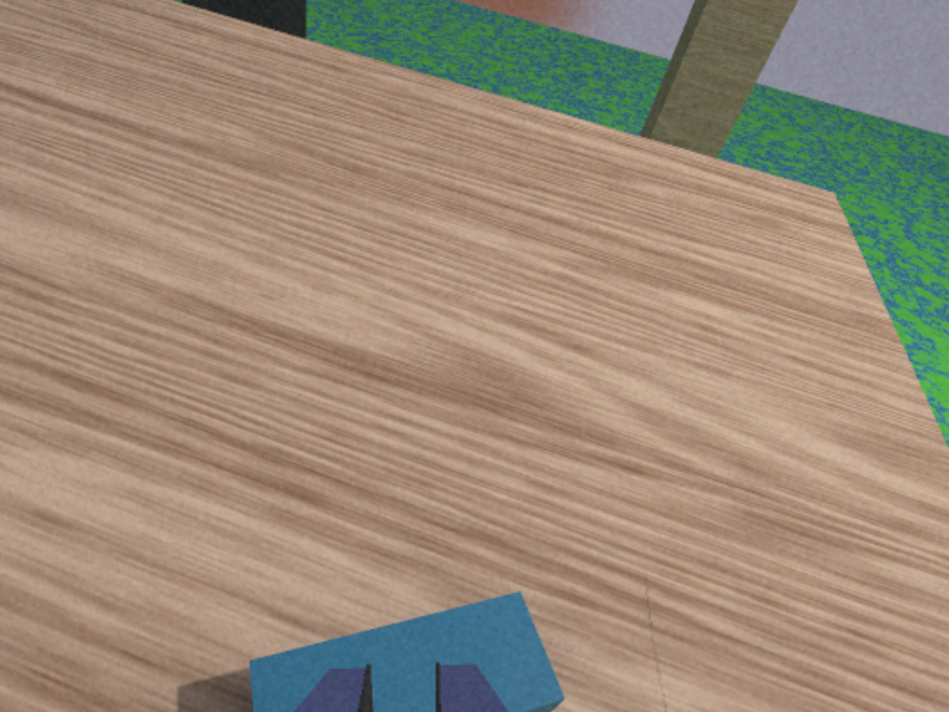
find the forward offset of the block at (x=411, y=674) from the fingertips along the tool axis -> Around 1.8 in to go.
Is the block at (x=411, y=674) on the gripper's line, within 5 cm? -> yes
